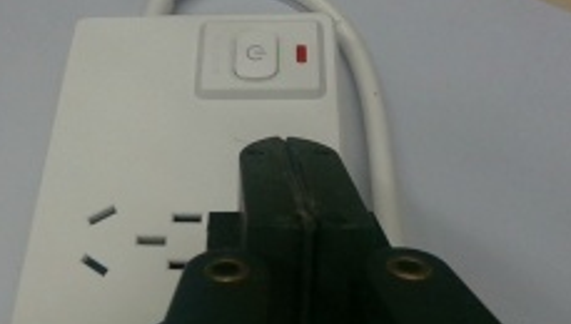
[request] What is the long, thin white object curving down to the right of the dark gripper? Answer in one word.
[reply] Cable
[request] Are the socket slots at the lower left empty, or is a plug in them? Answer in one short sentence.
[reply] The socket slots are empty.
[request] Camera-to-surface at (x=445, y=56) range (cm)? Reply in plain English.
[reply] The depth is 19.7 cm.
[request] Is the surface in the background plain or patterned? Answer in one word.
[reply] Plain
